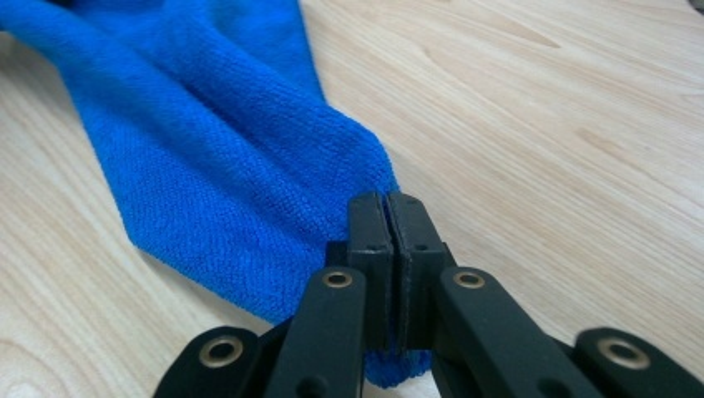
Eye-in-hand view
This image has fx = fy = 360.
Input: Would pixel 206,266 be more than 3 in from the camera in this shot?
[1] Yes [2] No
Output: 1
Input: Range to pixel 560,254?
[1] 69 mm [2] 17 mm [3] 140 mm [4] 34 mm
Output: 3
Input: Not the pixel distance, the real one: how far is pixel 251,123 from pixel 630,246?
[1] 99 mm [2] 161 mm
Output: 2
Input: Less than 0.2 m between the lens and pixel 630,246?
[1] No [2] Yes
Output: 2
